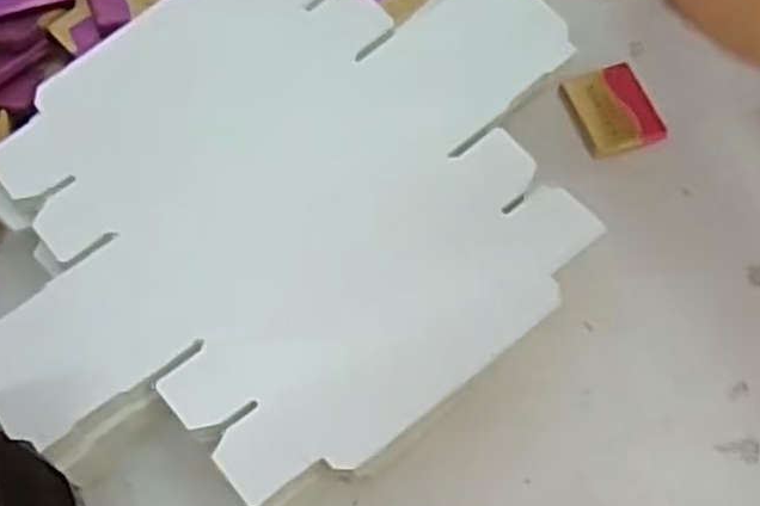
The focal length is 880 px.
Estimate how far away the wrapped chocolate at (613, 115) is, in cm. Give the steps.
Edge pixels: (593, 70), (633, 150)
Physical size ~ 3.7 cm
Apparent size = sqrt((633 - 593)**2 + (150 - 70)**2) = 89 px
Distance from the camera = focal length * physical size / apparent size = 880 * 3.7 / 89 = 36.6 cm
